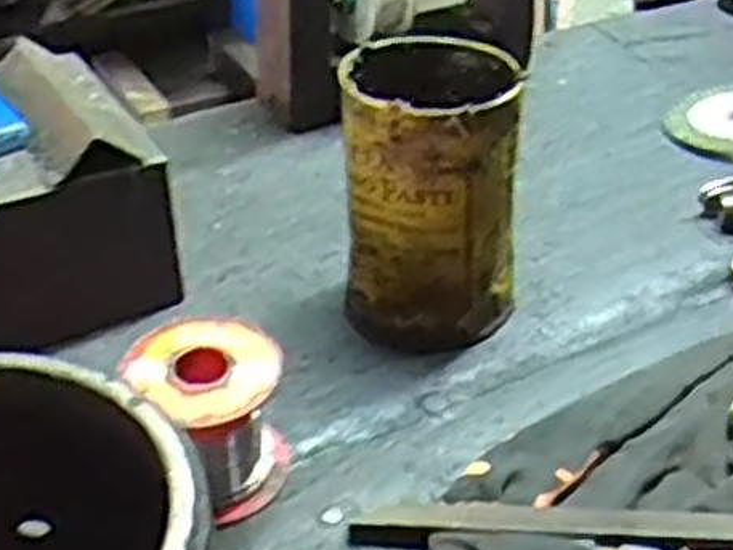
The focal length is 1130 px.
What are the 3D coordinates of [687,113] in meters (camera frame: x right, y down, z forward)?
(0.197, -0.100, 0.676)

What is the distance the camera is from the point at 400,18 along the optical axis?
636mm

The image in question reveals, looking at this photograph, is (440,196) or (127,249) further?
(127,249)

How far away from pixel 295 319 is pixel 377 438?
0.09m

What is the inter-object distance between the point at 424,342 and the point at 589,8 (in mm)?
570

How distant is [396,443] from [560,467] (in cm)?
6.7

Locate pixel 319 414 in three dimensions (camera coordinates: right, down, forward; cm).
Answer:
(-1.8, 5.6, 46.1)

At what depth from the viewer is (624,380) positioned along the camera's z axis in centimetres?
45.6

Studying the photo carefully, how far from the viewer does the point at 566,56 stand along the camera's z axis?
75.1 centimetres

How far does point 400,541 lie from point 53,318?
0.608 ft

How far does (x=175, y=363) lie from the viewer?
407 millimetres

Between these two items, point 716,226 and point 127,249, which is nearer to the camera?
point 127,249

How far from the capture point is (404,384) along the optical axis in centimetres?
47.4

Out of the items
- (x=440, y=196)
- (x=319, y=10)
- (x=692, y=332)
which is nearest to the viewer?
(x=440, y=196)

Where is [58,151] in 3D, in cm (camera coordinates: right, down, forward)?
(-12.1, -5.0, 47.7)

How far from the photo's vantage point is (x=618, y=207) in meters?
0.58

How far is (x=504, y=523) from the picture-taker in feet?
1.29

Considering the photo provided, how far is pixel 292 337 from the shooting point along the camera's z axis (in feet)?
1.65

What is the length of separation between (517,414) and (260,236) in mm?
181

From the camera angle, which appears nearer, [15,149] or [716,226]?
[15,149]

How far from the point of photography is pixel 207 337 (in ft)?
1.36

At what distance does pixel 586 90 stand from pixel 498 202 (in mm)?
283

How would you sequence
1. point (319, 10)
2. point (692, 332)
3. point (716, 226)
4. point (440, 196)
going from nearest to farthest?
point (440, 196) < point (692, 332) < point (716, 226) < point (319, 10)
